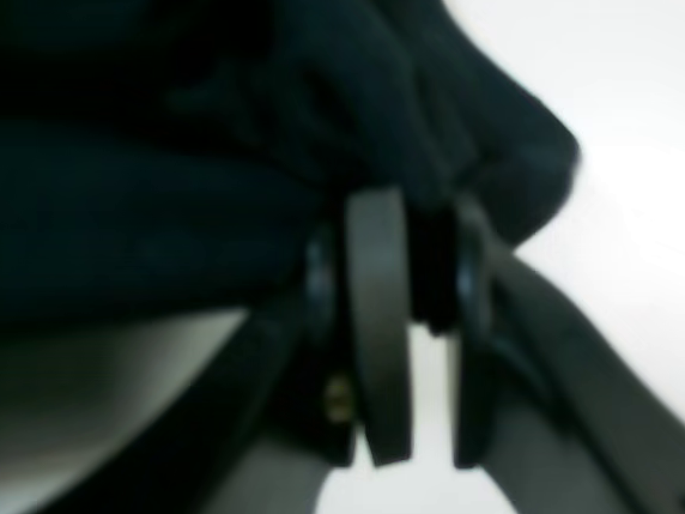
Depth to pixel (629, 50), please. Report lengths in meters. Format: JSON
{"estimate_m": 0.191}

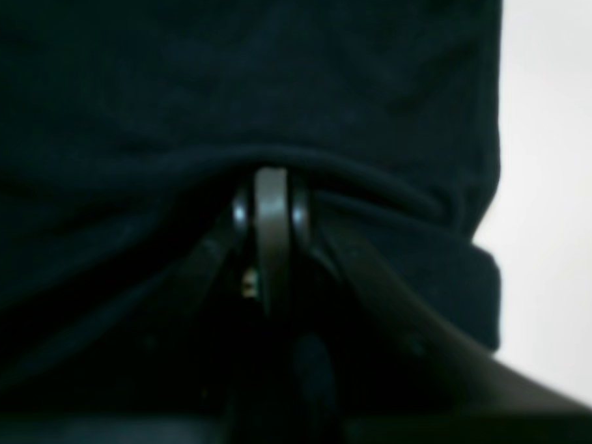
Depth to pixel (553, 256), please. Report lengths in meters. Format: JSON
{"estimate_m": 0.127}

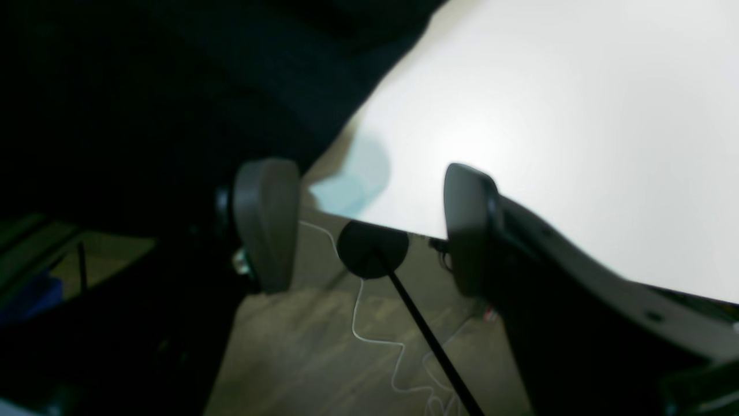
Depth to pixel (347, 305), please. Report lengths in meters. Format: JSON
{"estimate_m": 1.028}

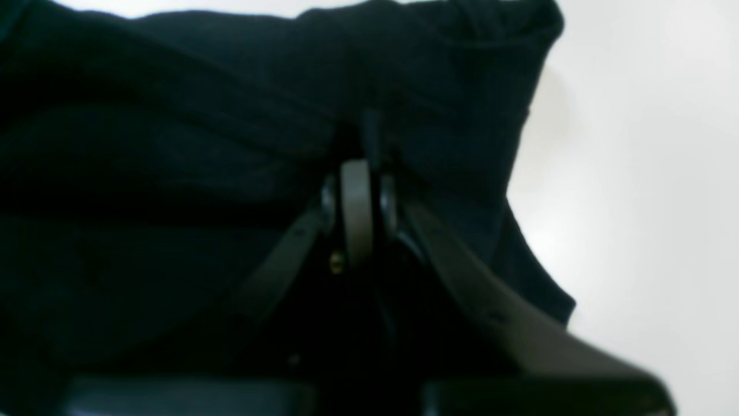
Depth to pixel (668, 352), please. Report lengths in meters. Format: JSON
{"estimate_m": 0.131}

